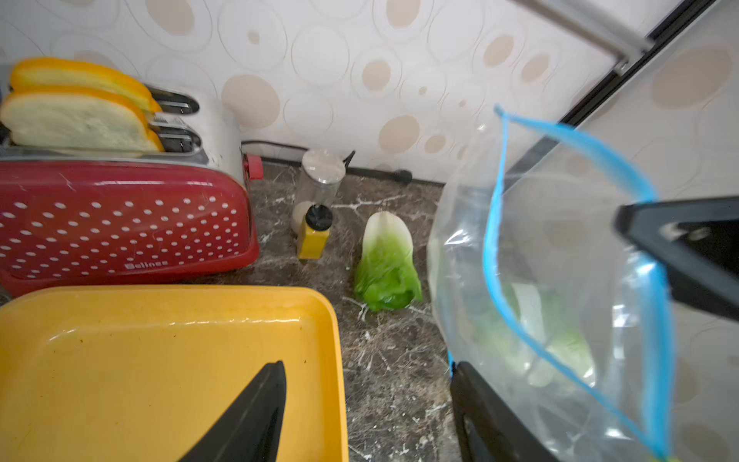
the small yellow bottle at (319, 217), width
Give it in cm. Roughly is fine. 5 cm
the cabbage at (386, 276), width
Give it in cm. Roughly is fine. 10 cm
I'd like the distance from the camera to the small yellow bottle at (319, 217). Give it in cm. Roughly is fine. 41 cm
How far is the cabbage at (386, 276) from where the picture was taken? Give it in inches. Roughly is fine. 17 in
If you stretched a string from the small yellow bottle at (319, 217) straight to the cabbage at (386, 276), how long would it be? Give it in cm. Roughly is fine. 15 cm
